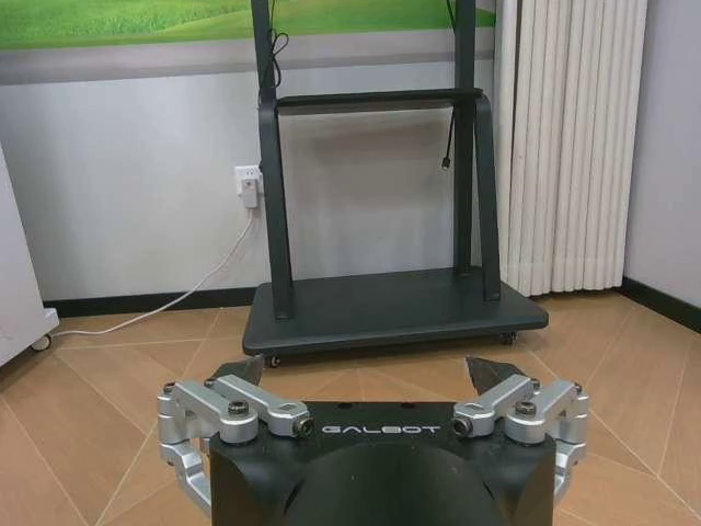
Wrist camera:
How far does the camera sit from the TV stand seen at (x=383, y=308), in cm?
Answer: ~106.7 cm
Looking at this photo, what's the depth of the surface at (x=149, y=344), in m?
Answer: ~1.137 m
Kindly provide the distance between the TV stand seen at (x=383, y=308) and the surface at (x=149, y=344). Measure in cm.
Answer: ~63.0 cm
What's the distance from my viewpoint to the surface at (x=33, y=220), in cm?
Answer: ~127.1 cm
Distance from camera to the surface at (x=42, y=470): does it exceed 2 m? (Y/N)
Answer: N
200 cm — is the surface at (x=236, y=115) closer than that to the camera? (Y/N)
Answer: Y
